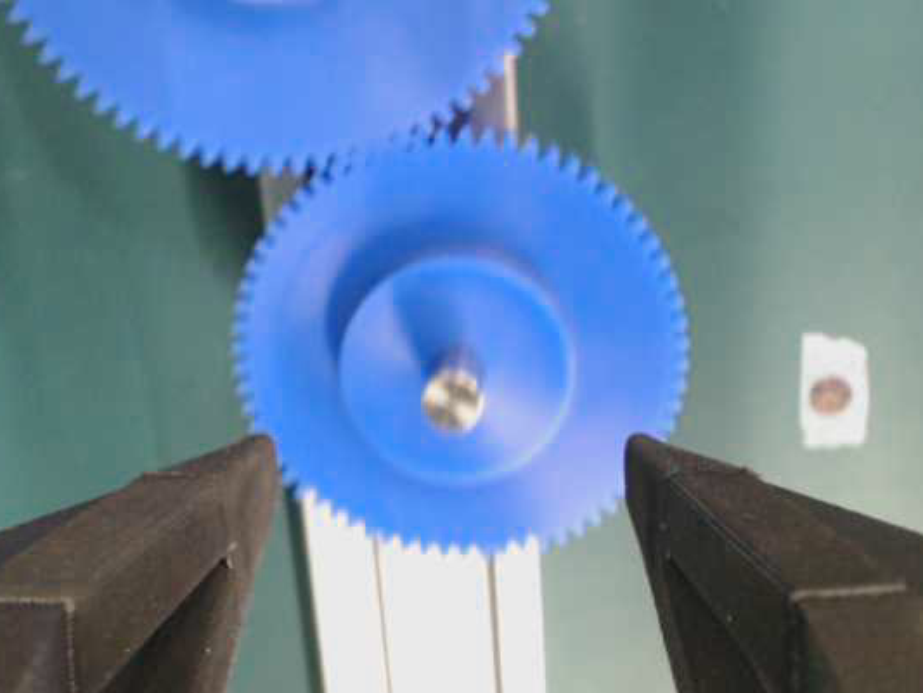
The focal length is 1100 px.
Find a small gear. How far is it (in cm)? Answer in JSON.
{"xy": [463, 328], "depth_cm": 23.8}
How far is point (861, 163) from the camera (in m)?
0.28
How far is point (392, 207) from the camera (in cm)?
23.6
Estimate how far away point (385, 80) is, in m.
0.23
